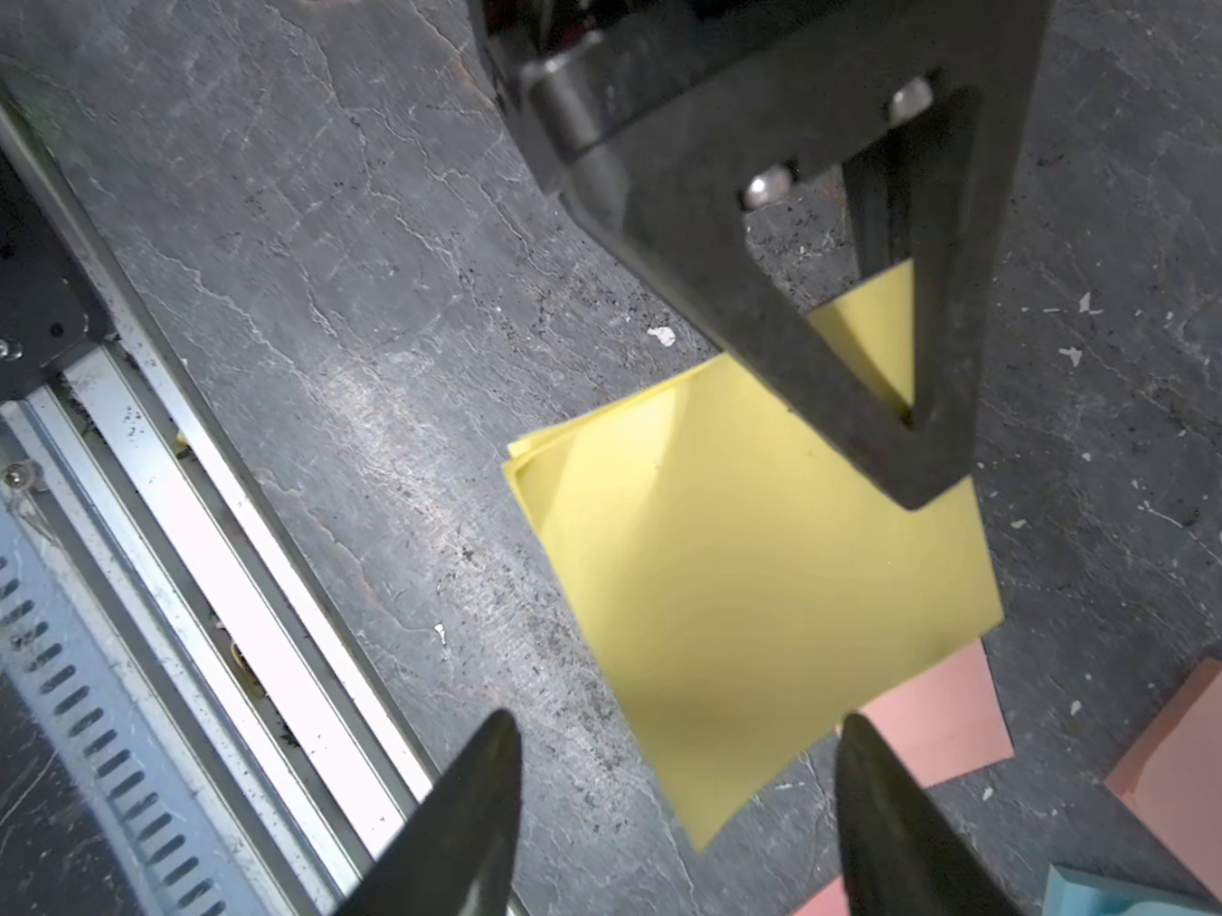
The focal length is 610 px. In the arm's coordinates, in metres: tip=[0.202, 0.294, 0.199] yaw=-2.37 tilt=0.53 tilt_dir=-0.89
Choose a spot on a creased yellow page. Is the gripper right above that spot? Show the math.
Creased yellow page: at (762, 592)
Spot straight below the gripper: (685, 695)
Gap right in the picture ≈ 0.013 m
Gap up in the picture ≈ 0.018 m
Picture right, in the arm's axes = (cos(yaw), sin(yaw)) = (cos(-2.37), sin(-2.37)) = (-0.717, -0.697)
Picture up, in the arm's axes = (-sin(yaw), cos(yaw)) = (0.697, -0.717)
Move = gap right * picture right + gap up * picture up = 0.013 * (-0.717, -0.697) + 0.018 * (0.697, -0.717) = (0.003, -0.022) m
Goal = tip + move = (0.202, 0.294) + (0.003, -0.022) = (0.205, 0.272) m
Distance to move = sqrt(0.003^2 + (-0.022)^2) = 0.022 m
Lined up (within 0.02 m)? 0.022 >= 0.02, so no
